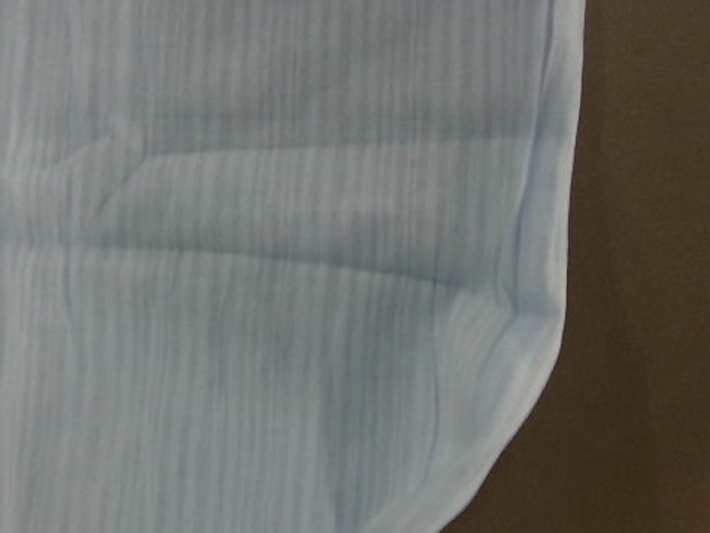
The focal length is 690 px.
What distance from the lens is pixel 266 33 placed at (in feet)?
0.631

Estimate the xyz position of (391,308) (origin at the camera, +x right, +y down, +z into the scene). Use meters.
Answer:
(0.010, 0.011, 0.192)

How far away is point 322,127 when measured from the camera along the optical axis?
0.630 feet

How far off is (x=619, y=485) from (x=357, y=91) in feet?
0.418

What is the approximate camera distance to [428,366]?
19.1 cm

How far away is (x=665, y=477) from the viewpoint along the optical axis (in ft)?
0.617

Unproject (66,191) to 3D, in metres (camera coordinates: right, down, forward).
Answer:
(-0.084, -0.022, 0.198)

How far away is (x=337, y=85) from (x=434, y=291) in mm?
63

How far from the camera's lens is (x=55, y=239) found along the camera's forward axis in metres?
0.199

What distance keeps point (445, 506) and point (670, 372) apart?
6.9 cm

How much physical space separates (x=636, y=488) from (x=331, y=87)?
13.6 cm

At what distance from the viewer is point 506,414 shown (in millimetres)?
186

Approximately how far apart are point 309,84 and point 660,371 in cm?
12.2

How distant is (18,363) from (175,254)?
0.057 metres

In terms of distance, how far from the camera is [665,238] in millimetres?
186

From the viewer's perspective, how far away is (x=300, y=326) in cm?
19.4

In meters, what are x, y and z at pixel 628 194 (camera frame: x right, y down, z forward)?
(0.073, -0.019, 0.186)

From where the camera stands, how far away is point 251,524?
19.7cm
